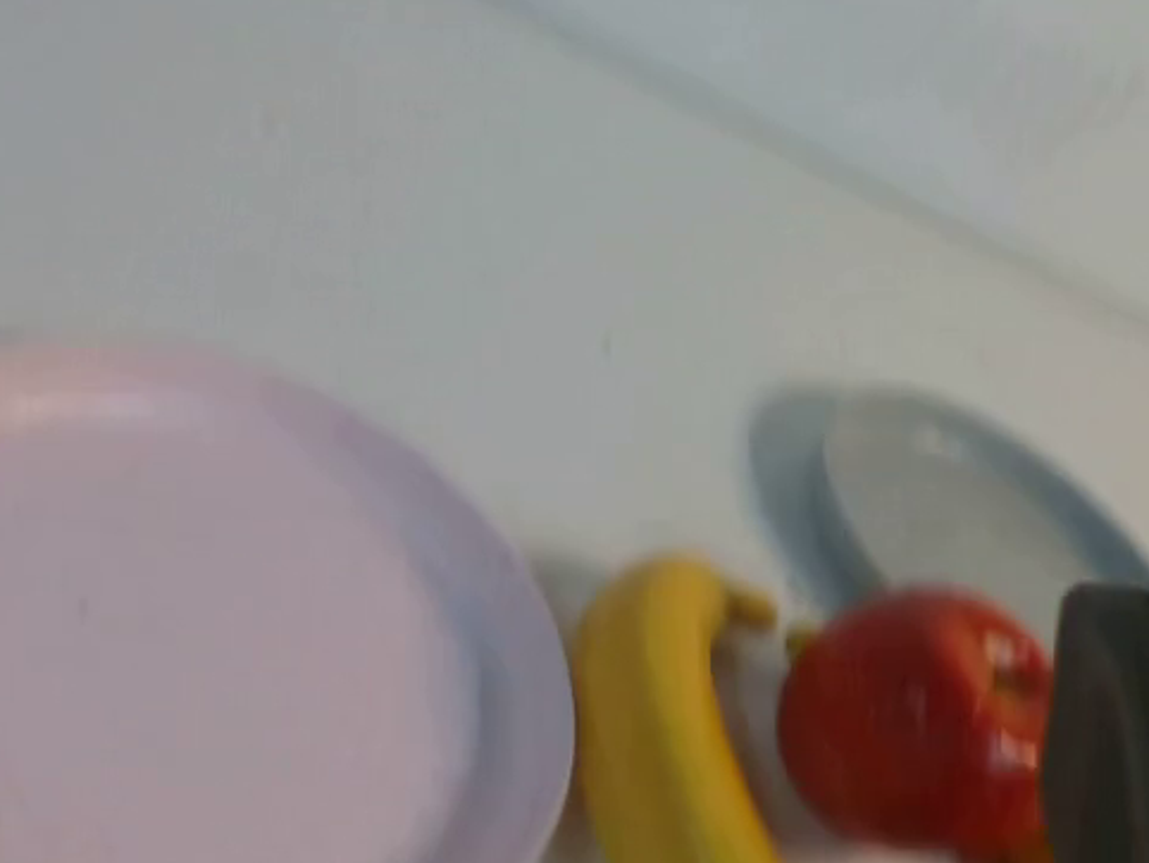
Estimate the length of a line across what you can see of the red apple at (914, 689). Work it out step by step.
Real size ≈ 6.4 cm
Edge pixels: (904, 845), (922, 590)
Size in the image = √((922 − 904)² + (845 − 590)²) = 256 px
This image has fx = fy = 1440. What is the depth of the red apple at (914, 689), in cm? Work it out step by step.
Distance = focal length × real size / size in the image = 1440 × 6.4 / 256 = 36.0 cm
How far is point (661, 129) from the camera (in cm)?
78.2
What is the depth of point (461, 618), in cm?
39.8
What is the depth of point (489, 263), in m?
0.58
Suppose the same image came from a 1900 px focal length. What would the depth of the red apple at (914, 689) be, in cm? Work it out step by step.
Distance = focal length × real size / size in the image = 1900 × 6.4 / 256 = 47.5 cm
